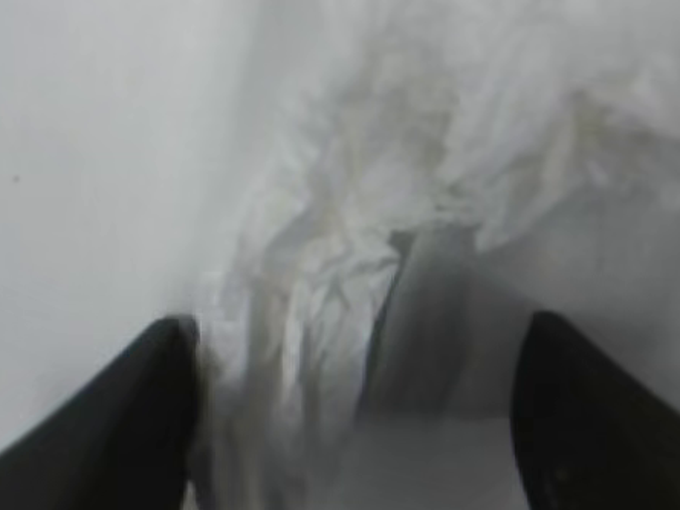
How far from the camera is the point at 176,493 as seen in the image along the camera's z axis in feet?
0.369

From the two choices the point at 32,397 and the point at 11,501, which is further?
the point at 32,397

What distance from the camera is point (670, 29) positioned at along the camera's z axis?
95 mm

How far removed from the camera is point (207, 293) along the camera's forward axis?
0.109 meters

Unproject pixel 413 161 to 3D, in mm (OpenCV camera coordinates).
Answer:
(10, -13, 100)

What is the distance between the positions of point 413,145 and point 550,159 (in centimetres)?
1.9

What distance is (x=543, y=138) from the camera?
0.100 meters

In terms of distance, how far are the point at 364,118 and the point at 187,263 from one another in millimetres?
34

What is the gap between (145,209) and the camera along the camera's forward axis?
4.30 inches

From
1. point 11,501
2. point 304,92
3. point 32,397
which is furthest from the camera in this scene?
point 32,397

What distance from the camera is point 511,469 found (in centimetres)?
12.1

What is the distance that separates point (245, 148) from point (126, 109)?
0.018 metres

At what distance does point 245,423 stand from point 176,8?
0.061m

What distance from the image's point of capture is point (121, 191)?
110mm

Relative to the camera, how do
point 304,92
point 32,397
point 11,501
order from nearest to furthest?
1. point 11,501
2. point 304,92
3. point 32,397

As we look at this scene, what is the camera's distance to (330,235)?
0.343 ft

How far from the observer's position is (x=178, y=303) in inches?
4.47

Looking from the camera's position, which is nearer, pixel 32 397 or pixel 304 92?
pixel 304 92

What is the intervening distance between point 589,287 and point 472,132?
31 mm

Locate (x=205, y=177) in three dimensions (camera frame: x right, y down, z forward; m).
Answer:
(-0.019, -0.011, 0.104)

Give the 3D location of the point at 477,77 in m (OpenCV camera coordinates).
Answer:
(0.018, -0.023, 0.097)

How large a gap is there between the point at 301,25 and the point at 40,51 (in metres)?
0.036
